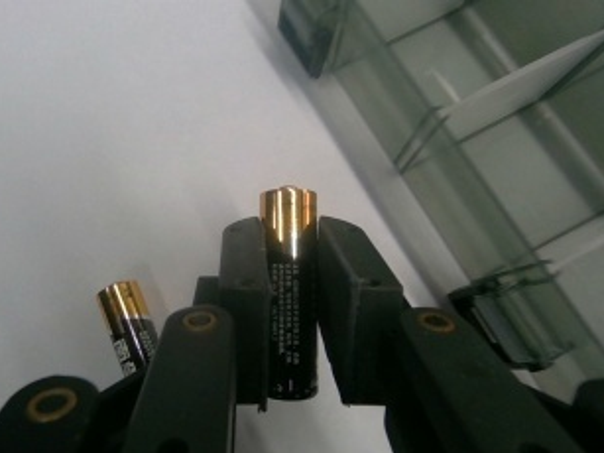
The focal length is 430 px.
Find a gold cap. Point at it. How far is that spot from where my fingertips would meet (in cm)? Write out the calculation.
Where the fingertips would meet: at (282, 260), depth ~ 11.2 cm
Gold cap: at (120, 300), depth ~ 13.7 cm
Ahead = object depth - fingertip depth = 13.7 - 11.2 = 2.5 cm
Right of the fingertips ~ -5.0 cm
Down from the fingertips ~ 1.4 cm
Distance = sqrt(ahead**2 + right**2 + down**2) = sqrt(2.5**2 + (-5.0)**2 + 1.4**2) = 5.8 cm
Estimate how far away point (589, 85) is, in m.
0.139
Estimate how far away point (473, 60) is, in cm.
16.6
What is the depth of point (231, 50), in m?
0.172
